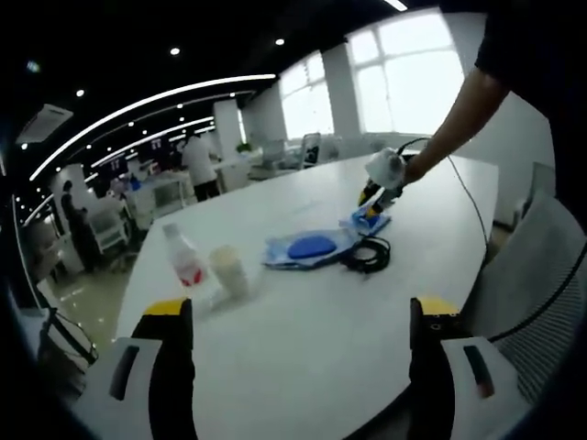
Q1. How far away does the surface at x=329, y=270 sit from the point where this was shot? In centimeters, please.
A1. About 37 cm.

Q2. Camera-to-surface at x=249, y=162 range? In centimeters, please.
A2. About 315 cm.

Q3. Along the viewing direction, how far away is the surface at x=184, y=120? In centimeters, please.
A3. About 475 cm.

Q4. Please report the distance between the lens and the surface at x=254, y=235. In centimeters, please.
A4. About 56 cm.

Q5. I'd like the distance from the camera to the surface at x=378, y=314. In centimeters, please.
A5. About 25 cm.

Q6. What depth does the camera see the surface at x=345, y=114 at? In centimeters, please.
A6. About 275 cm.

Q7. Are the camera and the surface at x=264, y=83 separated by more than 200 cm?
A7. Yes.

